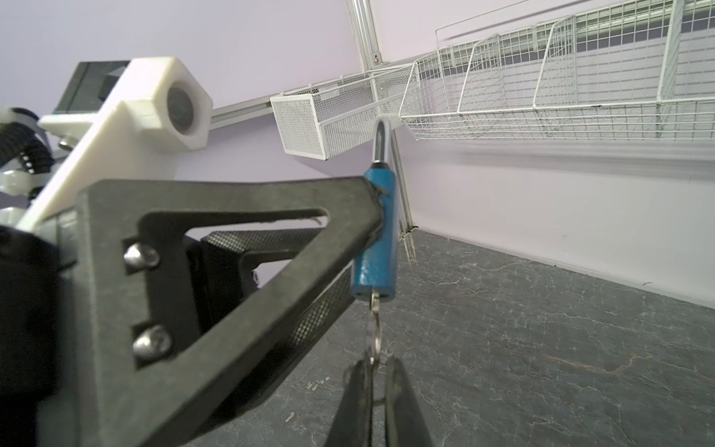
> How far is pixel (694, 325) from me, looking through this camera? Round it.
The camera is 0.41 metres from pixel (694, 325).
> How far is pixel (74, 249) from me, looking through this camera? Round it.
The camera is 0.09 metres from pixel (74, 249).
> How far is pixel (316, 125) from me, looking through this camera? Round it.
The camera is 0.50 metres from pixel (316, 125).
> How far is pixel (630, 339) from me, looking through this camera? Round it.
The camera is 0.42 metres from pixel (630, 339).
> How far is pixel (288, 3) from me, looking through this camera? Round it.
The camera is 0.59 metres from pixel (288, 3).
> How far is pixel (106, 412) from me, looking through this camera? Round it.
The camera is 0.07 metres from pixel (106, 412).
